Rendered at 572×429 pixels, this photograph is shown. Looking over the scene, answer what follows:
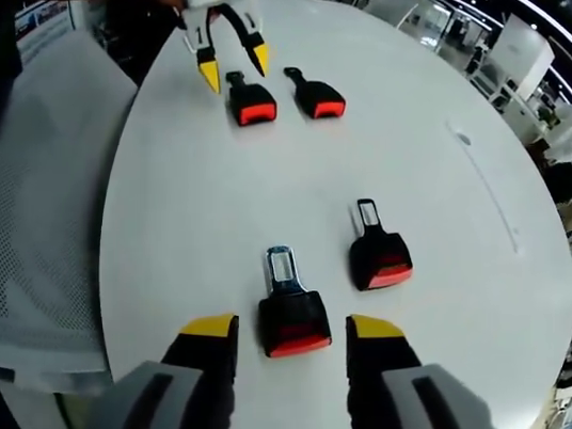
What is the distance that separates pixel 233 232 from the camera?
0.20m

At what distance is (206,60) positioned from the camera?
0.22 m

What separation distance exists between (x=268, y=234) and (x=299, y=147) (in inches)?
4.48

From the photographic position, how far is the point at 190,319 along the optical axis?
0.16 meters

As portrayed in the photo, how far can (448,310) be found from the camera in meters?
0.18

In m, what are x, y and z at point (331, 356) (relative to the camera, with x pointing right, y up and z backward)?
(0.038, -0.116, -0.156)

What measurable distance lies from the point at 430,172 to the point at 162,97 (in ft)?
1.38

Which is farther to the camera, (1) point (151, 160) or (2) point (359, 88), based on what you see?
(2) point (359, 88)

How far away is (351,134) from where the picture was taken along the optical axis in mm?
278

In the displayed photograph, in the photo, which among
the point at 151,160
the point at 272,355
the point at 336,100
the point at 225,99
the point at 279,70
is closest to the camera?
the point at 272,355

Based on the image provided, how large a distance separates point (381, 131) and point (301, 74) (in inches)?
6.77

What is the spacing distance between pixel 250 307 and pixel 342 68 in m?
0.45

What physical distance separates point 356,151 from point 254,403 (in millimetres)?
288

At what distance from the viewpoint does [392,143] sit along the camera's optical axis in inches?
11.13

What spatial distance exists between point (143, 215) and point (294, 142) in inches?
7.32

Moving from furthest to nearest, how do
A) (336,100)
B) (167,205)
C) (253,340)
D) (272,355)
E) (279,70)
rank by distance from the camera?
(279,70) > (336,100) > (167,205) > (253,340) > (272,355)

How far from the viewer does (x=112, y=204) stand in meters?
0.20

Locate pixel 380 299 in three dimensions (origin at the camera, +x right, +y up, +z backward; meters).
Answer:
(0.086, -0.076, -0.182)

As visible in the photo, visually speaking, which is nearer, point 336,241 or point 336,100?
point 336,241

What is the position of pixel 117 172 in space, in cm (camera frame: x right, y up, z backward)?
(-20.3, 5.2, -21.5)

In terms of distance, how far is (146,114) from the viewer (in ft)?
0.87

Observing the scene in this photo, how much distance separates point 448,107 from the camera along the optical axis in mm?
396

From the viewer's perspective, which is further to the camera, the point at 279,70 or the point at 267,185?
the point at 279,70
